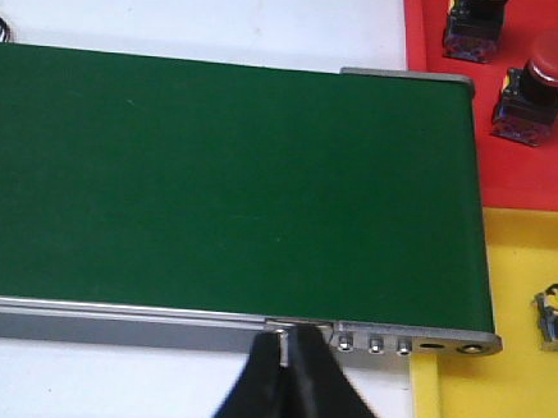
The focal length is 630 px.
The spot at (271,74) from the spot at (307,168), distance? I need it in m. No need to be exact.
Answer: I get 0.06 m.
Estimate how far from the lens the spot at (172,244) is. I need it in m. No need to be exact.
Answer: 0.31 m, roughly.
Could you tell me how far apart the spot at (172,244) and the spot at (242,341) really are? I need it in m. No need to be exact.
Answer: Approximately 0.06 m.
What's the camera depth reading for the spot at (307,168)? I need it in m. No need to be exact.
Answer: The depth is 0.34 m.
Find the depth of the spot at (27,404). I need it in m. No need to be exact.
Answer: Approximately 0.34 m.
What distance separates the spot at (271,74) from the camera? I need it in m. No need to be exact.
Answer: It's roughly 0.36 m from the lens.
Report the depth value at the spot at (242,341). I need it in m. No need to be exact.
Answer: The spot at (242,341) sits about 0.33 m away.
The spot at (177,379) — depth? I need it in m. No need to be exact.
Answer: Depth: 0.35 m.
